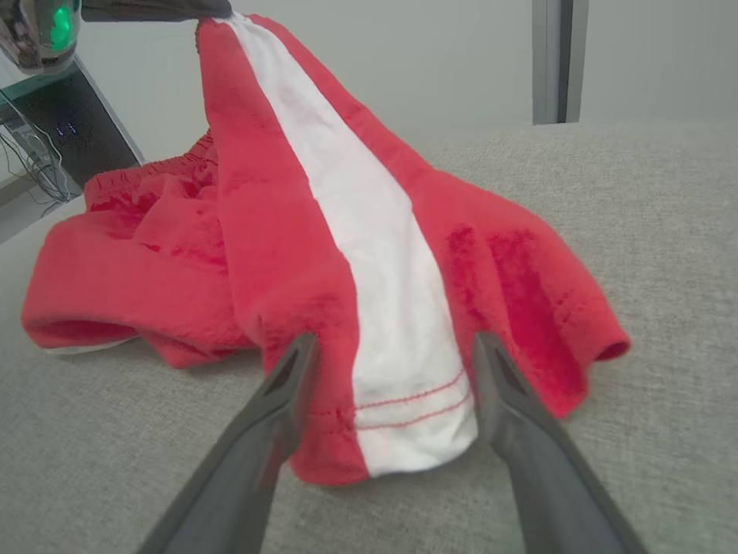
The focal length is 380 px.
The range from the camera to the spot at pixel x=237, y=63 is 22.7 cm.
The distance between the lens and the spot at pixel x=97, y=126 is 177.2 cm.
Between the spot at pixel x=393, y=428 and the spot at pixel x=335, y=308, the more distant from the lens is the spot at pixel x=335, y=308.
